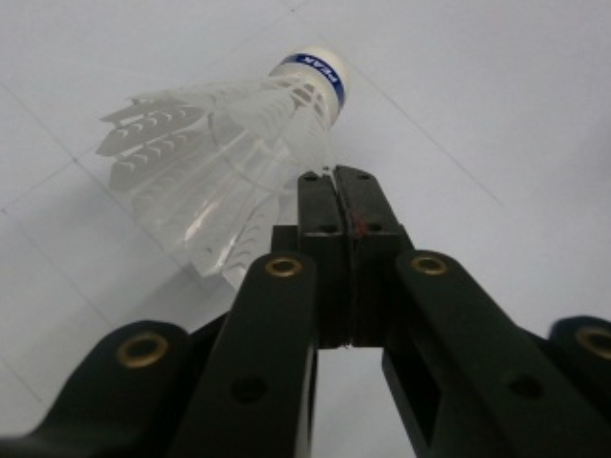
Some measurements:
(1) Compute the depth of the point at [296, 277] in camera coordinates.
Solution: approximately 3.0 in
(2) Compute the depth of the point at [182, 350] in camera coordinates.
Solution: approximately 2.4 in
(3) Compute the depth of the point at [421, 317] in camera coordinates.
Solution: approximately 2.7 in
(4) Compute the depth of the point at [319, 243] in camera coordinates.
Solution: approximately 3.5 in
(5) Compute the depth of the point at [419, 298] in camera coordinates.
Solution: approximately 2.8 in
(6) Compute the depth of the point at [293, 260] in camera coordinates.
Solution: approximately 3.2 in
